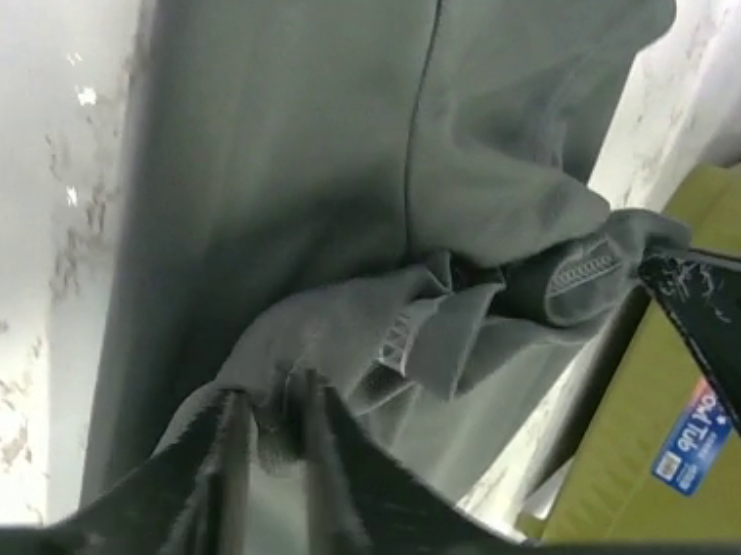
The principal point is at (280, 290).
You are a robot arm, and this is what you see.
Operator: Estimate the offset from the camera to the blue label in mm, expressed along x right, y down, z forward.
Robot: [257, 96, 475]
